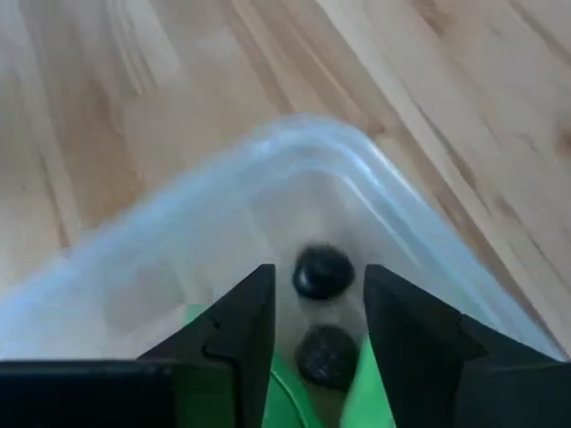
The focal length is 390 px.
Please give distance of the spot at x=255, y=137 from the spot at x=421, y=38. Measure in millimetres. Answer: roughly 108 millimetres
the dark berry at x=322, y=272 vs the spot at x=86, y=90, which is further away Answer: the spot at x=86, y=90
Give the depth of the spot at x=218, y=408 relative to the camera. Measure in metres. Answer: roughly 0.049 metres
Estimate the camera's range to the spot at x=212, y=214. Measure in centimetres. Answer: roughly 19.1 centimetres
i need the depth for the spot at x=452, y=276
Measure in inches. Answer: roughly 6.6 inches
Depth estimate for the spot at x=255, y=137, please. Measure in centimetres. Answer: roughly 20.3 centimetres
